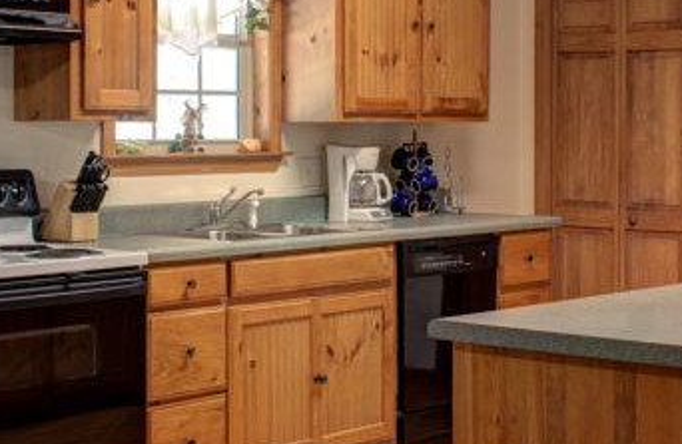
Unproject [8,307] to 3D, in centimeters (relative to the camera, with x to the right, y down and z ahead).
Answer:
(-90, 23, 390)

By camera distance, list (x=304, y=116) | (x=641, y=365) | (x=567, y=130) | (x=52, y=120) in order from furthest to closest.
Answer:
1. (x=567, y=130)
2. (x=304, y=116)
3. (x=52, y=120)
4. (x=641, y=365)

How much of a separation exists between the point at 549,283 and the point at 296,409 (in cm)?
142

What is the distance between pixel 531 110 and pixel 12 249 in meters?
2.96

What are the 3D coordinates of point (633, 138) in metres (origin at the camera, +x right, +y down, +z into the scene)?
(1.29, -0.37, 6.23)

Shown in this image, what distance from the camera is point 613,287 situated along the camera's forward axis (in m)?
6.36

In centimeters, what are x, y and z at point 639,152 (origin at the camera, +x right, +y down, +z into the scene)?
(131, -31, 621)

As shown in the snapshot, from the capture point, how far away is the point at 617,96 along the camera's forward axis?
6.27 m

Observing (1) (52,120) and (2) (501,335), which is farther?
(1) (52,120)

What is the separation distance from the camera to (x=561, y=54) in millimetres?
6477

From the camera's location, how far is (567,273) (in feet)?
21.3

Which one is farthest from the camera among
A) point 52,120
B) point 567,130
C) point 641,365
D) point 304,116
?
point 567,130

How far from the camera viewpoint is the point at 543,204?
6.51 m

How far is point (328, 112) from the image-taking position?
209 inches

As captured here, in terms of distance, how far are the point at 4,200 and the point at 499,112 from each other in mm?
2688

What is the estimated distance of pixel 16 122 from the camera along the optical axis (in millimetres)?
4593

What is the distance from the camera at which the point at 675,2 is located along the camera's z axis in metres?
6.06

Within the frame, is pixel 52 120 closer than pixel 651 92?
Yes

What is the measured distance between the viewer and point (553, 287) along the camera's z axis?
21.2 feet

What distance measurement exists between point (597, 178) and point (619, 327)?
3.89 metres

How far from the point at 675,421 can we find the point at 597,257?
13.3 ft

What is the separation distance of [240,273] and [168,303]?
0.98 ft

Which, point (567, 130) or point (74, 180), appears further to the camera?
point (567, 130)
